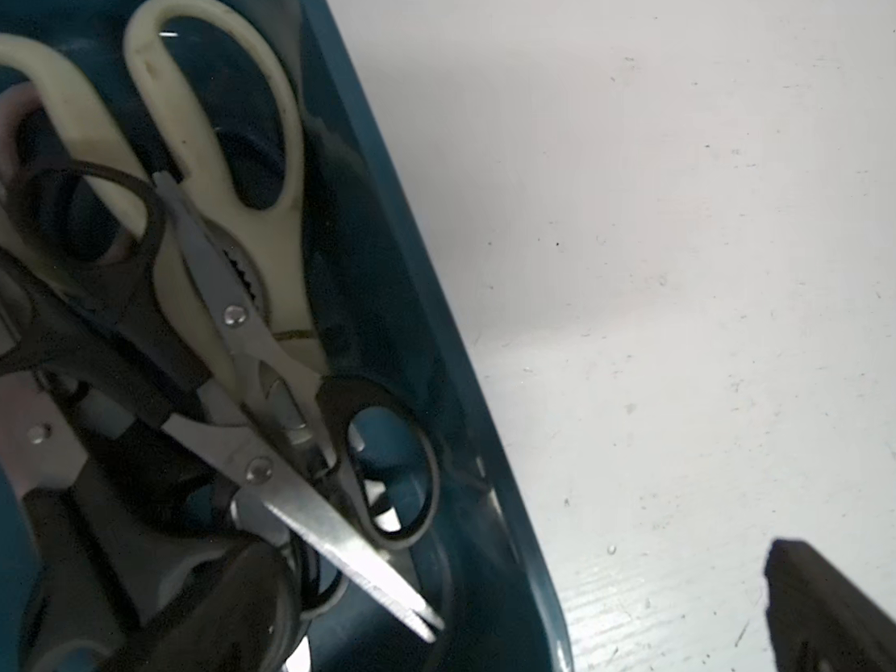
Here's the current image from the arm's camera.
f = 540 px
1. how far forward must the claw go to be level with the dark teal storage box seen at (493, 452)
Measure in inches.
about 1.2 inches
